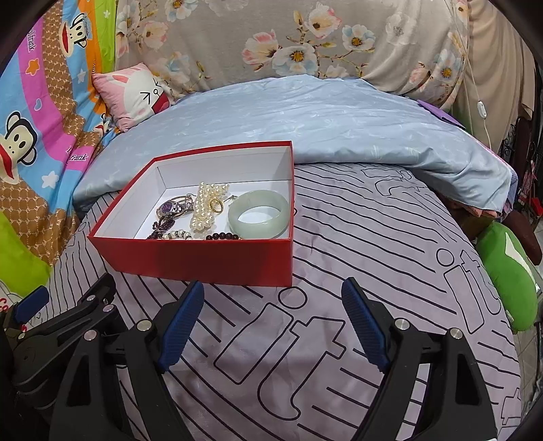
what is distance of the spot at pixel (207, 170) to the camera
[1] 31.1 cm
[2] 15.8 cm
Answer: [1] 31.1 cm
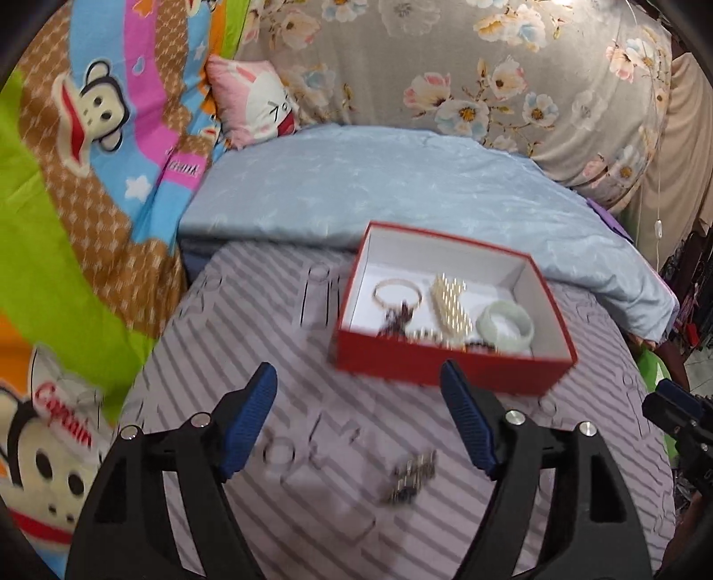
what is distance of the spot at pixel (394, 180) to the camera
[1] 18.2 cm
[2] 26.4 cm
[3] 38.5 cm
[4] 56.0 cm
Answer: [4] 56.0 cm
